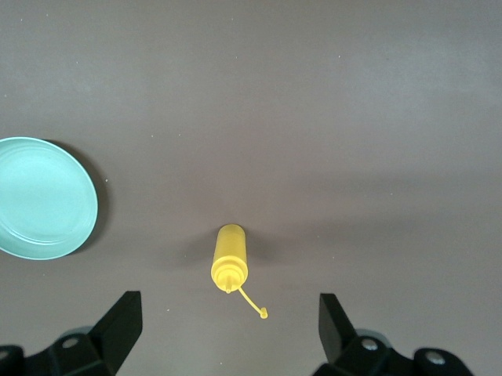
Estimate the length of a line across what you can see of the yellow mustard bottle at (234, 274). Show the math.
Physical size ≈ 4.6 cm
Opposite edges: (213, 280), (248, 271)
Size in pixels = √((248 − 213)² + (280 − 271)²) = 36 px
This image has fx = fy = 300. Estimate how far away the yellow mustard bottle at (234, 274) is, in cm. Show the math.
Depth = focal length × physical size ÷ size in pixels = 300 × 4.6 ÷ 36 = 38.3 cm
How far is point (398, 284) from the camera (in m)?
0.561
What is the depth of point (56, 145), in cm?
47.7
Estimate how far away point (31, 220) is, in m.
0.497
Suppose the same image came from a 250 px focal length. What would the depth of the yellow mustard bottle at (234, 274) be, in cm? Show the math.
Depth = focal length × physical size ÷ size in pixels = 250 × 4.6 ÷ 36 = 31.9 cm
